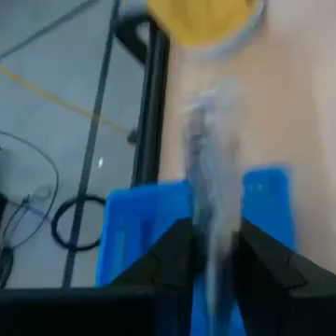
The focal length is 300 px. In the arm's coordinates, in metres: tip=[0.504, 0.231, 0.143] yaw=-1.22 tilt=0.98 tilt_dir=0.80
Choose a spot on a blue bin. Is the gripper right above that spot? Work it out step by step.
Blue bin: pixel (131, 233)
Spot straight below the gripper: (301, 274)
Error right in the image: about -0.123 m
Error up in the image: about 0.040 m
Image right, in the arm's axes = (cos(yaw), sin(yaw)) = (cos(-1.22), sin(-1.22)) = (0.344, -0.939)
Image up, in the arm's axes = (-sin(yaw), cos(yaw)) = (0.939, 0.344)
Move = error right * image right + error up * image up = -0.123 * (0.344, -0.939) + 0.040 * (0.939, 0.344) = (-0.005, 0.129) m
Goal = tip + move = (0.504, 0.231) + (-0.005, 0.129) = (0.499, 0.360) m
Distance to move = sqrt((-0.005)^2 + 0.129^2) = 0.129 m
Lined up (within 0.02 m)? 0.129 >= 0.02, so no
